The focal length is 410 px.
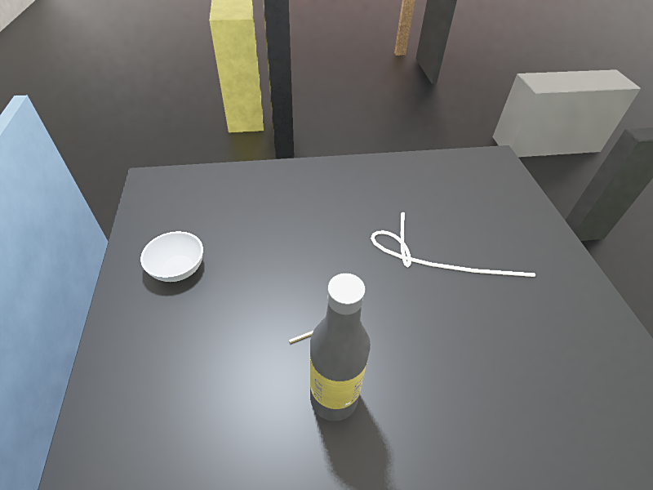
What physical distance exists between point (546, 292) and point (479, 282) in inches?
3.96

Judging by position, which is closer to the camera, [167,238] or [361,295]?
[361,295]

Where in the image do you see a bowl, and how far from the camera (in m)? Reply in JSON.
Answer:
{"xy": [172, 256], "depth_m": 0.644}

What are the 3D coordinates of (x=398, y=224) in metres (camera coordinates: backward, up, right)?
(-0.712, 0.035, 0.126)

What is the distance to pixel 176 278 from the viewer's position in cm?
58.7

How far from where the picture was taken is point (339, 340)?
0.367m

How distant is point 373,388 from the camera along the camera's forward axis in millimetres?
517

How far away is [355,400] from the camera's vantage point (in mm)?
467

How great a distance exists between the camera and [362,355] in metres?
0.388

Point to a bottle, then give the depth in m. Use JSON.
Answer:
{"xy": [339, 351], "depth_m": 0.374}

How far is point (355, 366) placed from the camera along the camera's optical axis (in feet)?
1.269

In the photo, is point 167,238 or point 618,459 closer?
point 618,459

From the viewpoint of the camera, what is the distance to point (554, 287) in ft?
2.074

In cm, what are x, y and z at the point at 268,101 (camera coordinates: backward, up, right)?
(-269.3, 94.7, -38.0)

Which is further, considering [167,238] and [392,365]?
[167,238]

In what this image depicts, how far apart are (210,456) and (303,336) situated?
18.0 centimetres

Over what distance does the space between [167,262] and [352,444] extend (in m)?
0.381

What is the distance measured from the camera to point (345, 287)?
1.103 ft

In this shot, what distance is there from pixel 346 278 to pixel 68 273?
0.649 m
